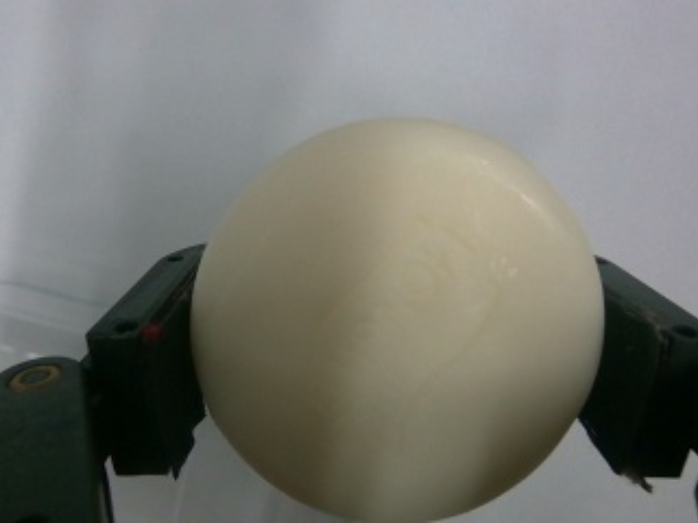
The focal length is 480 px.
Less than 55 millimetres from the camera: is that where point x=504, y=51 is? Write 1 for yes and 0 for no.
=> 0
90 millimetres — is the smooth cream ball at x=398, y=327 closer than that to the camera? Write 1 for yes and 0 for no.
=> 1
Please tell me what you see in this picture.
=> A rounded, glossy cream-coloured object sits between two dark gripper fingers against a pale background.
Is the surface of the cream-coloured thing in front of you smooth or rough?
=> Mostly smooth and shiny
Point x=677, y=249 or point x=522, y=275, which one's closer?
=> Point x=522, y=275 is closer.
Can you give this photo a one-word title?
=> Grasped
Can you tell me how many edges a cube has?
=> A cube has twelve edges.
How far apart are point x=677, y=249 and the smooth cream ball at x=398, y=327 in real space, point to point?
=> Estimated: 107 millimetres.
